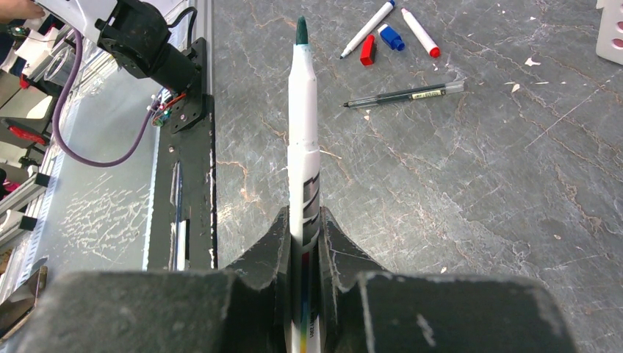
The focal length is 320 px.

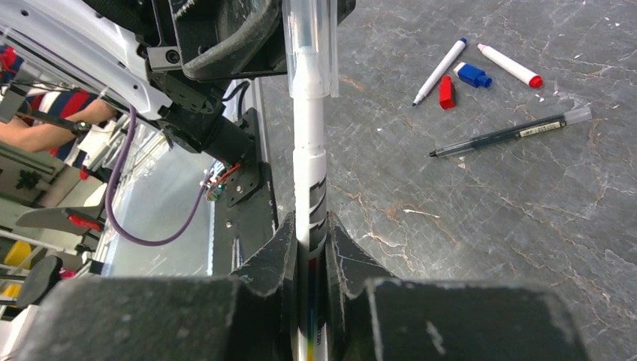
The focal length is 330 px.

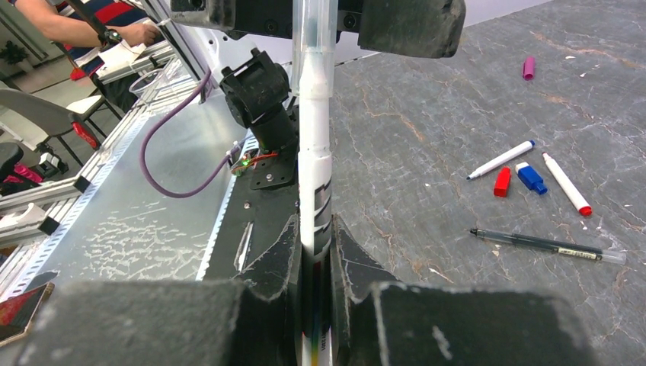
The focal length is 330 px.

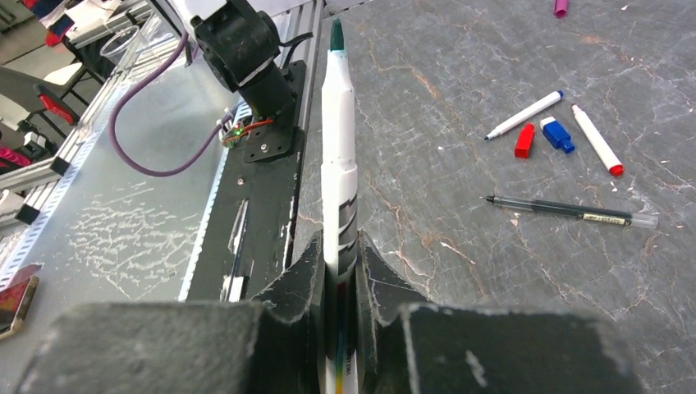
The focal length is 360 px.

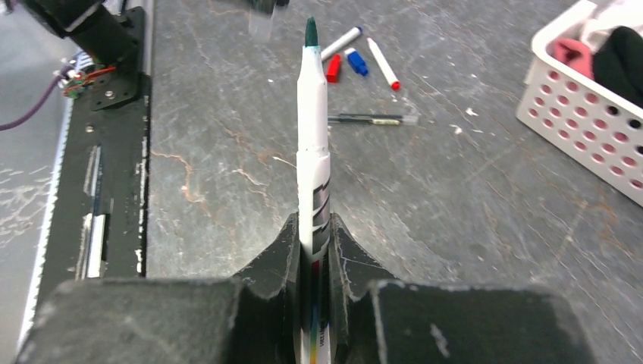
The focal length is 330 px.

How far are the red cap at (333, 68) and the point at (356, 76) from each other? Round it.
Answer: approximately 0.03 metres
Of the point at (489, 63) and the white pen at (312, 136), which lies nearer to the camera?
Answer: the white pen at (312, 136)
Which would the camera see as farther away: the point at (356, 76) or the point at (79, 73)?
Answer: the point at (79, 73)
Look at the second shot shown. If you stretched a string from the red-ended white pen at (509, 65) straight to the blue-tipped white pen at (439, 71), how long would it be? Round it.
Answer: approximately 0.07 metres
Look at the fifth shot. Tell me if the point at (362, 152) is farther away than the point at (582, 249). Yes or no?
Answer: yes
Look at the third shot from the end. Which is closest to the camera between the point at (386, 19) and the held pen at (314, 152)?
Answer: the held pen at (314, 152)
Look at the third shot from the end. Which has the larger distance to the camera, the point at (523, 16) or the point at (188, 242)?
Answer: the point at (523, 16)
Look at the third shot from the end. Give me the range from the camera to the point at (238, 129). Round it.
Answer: approximately 0.64 metres
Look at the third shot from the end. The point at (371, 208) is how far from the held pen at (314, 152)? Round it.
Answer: approximately 0.31 metres
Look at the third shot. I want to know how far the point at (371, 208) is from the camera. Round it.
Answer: approximately 0.39 metres
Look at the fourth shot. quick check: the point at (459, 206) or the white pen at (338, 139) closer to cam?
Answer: the white pen at (338, 139)
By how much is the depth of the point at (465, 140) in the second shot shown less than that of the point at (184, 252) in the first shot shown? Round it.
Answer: 0.10 metres
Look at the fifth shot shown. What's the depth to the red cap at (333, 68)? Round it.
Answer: approximately 0.37 metres
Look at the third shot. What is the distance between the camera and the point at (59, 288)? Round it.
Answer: approximately 0.49 metres
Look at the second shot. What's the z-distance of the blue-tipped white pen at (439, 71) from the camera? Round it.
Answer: approximately 0.33 metres
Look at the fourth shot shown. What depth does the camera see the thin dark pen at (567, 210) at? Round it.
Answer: approximately 0.28 metres
